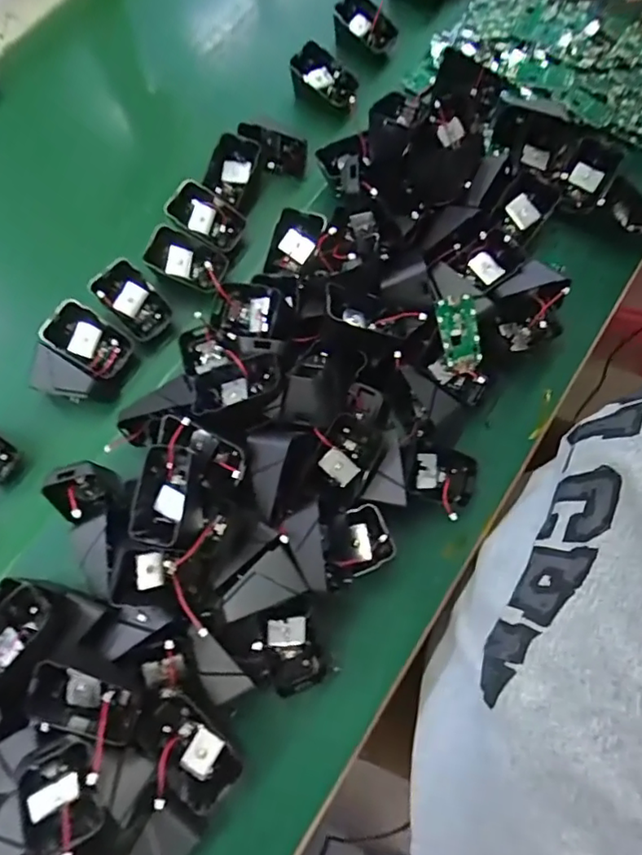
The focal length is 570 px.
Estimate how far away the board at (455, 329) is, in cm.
47.3
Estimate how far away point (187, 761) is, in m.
0.37
